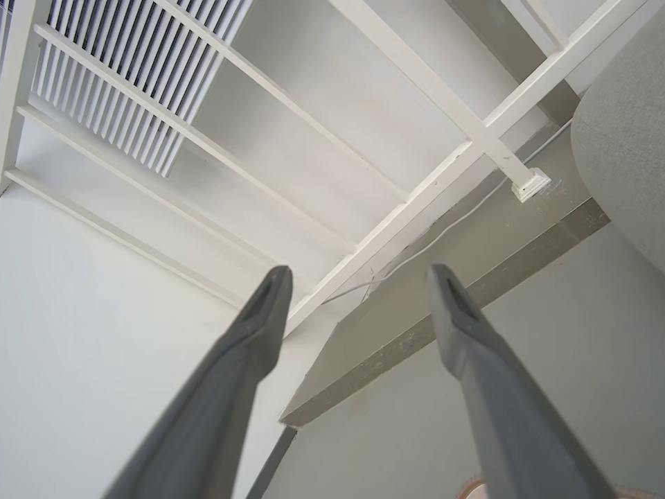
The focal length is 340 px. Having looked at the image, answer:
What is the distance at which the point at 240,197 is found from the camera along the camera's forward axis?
1074 millimetres

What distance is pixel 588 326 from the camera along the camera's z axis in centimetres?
51.7

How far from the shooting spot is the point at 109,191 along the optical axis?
36.62 inches

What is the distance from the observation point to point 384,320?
0.92 meters

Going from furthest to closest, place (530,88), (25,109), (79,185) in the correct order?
(79,185) > (25,109) > (530,88)

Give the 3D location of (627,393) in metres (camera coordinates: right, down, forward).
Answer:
(0.396, 0.193, 0.422)

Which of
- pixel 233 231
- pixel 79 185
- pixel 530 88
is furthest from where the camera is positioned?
pixel 233 231

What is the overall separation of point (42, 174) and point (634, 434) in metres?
1.29

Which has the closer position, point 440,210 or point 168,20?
point 168,20

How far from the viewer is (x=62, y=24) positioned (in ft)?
2.21

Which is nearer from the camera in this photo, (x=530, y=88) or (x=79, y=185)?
(x=530, y=88)

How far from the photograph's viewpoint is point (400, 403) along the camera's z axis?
2.572 feet

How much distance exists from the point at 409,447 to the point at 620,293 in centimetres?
48.6

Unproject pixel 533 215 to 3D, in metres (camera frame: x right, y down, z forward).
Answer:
(0.409, -0.069, 0.666)

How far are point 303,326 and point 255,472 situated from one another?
483 millimetres

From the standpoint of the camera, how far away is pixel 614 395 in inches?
17.12

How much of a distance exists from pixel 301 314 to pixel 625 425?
75.6 cm

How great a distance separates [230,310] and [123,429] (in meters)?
0.42

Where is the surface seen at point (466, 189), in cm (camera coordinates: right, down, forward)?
(38.3, -17.0, 94.6)

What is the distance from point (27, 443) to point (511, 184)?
4.484 feet

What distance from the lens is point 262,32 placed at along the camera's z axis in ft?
2.73

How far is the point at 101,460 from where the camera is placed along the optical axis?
910mm

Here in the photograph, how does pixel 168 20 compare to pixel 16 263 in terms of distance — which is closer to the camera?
pixel 168 20
